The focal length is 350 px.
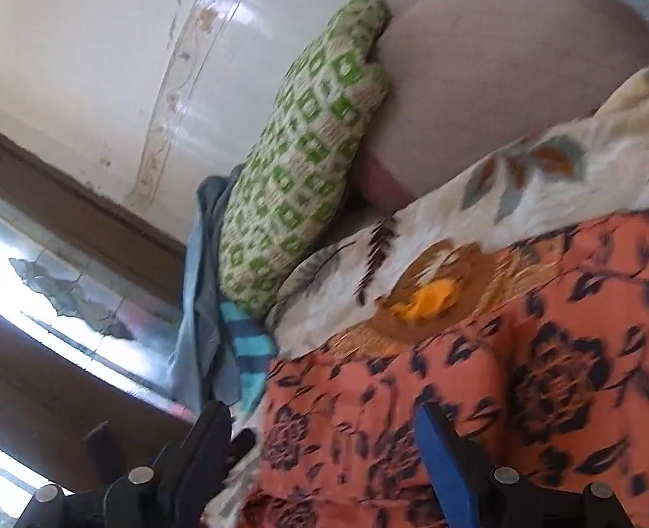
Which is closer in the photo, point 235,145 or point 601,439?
point 601,439

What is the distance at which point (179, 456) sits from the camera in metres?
0.07

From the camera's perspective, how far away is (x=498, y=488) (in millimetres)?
61

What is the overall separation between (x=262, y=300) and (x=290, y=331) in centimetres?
9.6

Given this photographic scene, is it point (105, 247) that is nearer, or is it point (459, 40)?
point (459, 40)

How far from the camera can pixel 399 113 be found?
1.441 feet

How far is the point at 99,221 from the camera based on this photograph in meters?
1.11

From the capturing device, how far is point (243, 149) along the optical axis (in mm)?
973

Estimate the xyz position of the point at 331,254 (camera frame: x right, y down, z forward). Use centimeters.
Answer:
(1.1, -1.5, 56.5)

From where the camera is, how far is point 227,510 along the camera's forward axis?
0.39 meters

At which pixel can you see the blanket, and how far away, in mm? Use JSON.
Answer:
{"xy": [539, 185], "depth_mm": 298}

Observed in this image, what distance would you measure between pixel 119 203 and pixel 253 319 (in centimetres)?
91.4

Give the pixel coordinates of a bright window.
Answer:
[29, 281]

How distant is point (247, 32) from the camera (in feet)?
2.26

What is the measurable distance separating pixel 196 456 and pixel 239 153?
1015mm

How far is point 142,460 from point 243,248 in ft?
2.69

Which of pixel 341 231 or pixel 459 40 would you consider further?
pixel 341 231

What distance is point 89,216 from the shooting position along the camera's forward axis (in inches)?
42.94

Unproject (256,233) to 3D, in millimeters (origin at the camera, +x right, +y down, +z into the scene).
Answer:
(-114, -53, 585)
